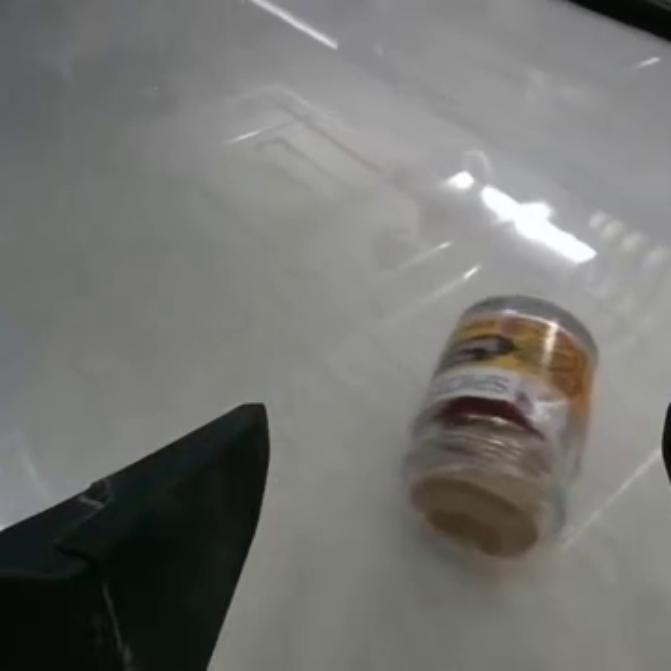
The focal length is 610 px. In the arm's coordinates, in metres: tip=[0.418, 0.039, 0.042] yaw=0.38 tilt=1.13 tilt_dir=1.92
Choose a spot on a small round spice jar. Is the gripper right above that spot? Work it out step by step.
Small round spice jar: pixel (504, 420)
Spot straight below the gripper: (466, 501)
Offset right in the image ≈ 0.007 m
Offset up in the image ≈ 0.013 m
Image right, in the arm's axes = (cos(yaw), sin(yaw)) = (cos(0.38), sin(0.38)) = (0.929, 0.371)
Image up, in the arm's axes = (-sin(yaw), cos(yaw)) = (-0.371, 0.929)
Move = offset right × image right + offset up × image up = 0.007 × (0.929, 0.371) + 0.013 × (-0.371, 0.929) = (0.002, 0.015) m
Goal = tip + move = (0.418, 0.039) + (0.002, 0.015) = (0.420, 0.054) m
Length of the move = √(0.002² + 0.015²) = 0.015 m
Lined up (within 0.02 m)? 0.015 < 0.02, so yes
